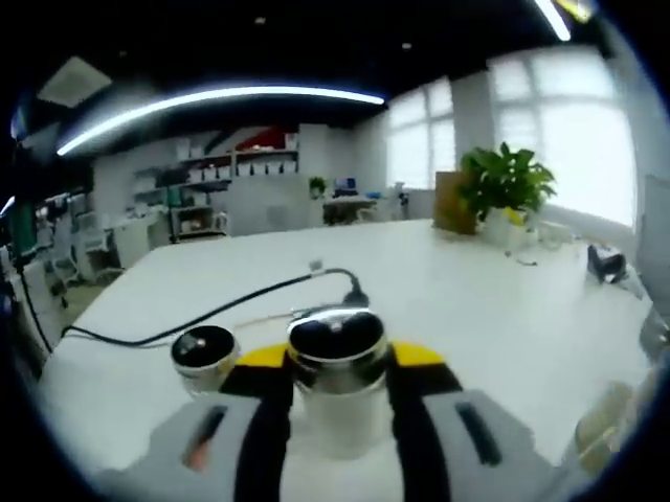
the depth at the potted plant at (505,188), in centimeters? Approximately 55.8 centimeters.
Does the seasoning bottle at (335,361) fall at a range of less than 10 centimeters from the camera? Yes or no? Yes.
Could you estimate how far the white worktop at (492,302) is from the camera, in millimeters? It's roughly 288 millimeters from the lens.
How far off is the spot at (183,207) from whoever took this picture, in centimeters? Its depth is about 376.0 centimeters.
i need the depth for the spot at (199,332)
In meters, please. Close to 0.107 meters.
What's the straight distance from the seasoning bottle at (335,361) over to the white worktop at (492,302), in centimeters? That's roughly 33.0 centimeters.
